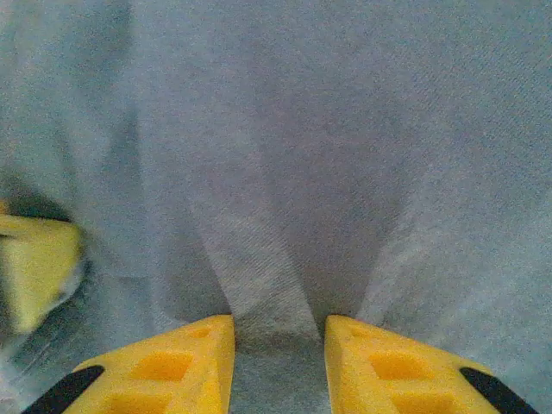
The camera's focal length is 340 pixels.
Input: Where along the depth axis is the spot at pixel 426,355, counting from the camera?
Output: Roughly 3 in from the viewpoint.
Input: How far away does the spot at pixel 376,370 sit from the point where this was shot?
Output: It's about 3 in away.
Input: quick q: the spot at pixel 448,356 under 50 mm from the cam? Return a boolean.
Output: false
